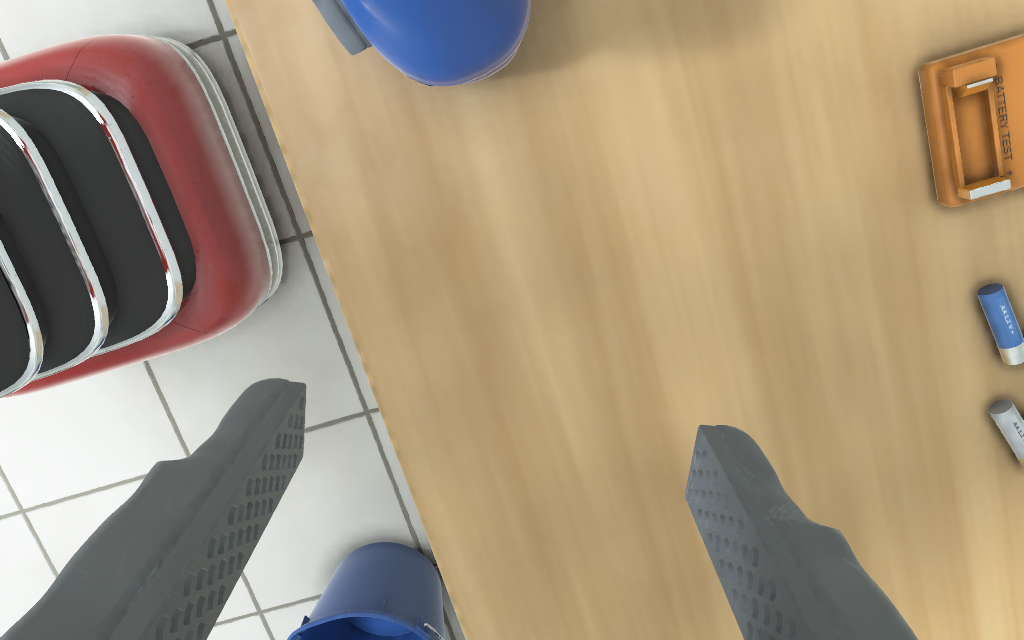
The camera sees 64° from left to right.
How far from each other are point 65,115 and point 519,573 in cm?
85.6

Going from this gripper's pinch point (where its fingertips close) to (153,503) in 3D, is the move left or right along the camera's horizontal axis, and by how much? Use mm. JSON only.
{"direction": "left", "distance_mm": 47}

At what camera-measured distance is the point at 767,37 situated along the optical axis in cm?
44.0

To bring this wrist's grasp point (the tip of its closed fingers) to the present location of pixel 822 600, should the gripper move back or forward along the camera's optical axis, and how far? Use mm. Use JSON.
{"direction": "back", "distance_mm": 57}

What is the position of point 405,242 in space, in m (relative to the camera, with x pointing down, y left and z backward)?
(-0.045, 0.061, -0.470)

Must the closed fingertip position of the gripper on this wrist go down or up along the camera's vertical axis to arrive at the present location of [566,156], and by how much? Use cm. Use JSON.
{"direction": "up", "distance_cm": 11.6}

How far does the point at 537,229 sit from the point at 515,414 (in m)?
0.116

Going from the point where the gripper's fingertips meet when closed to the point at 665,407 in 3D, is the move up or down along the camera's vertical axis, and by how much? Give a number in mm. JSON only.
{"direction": "down", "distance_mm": 29}

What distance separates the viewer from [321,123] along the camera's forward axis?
0.451 metres

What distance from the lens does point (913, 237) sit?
0.472 m

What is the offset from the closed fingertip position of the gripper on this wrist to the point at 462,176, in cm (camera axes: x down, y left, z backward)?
(-10.5, 2.5, -29.3)

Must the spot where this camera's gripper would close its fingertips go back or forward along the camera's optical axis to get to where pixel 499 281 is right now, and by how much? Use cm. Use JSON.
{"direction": "forward", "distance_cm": 31.1}

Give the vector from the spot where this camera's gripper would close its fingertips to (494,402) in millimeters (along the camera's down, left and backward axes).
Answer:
(26, 8, -332)

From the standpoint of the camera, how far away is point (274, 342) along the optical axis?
55.52 inches

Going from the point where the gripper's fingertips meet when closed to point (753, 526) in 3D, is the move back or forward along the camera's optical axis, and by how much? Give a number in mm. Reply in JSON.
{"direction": "back", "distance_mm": 38}

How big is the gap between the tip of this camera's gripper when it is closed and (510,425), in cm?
33.9

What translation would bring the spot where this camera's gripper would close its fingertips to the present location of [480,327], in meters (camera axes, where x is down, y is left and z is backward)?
(-0.020, 0.016, -0.319)

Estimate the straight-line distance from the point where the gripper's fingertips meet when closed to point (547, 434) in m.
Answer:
0.343

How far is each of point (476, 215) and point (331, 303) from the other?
96.9cm

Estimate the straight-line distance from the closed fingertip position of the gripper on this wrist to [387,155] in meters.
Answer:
0.319
